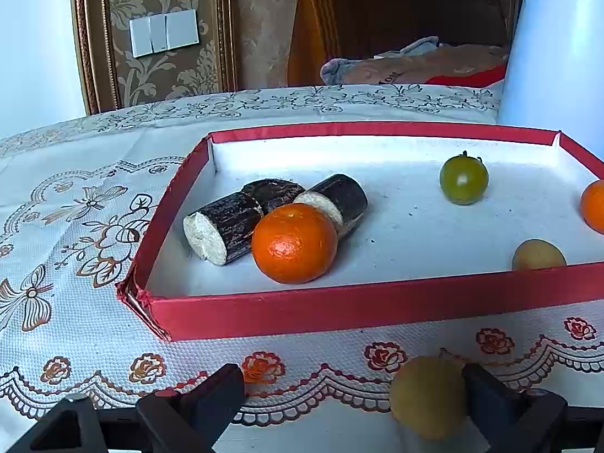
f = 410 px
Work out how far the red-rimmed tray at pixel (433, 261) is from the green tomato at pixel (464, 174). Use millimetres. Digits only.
74
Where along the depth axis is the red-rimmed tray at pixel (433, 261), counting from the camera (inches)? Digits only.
9.1
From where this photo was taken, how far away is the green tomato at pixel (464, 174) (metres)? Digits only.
0.265
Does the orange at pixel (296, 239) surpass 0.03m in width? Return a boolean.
true
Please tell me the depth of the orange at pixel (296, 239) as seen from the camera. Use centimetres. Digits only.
19.5
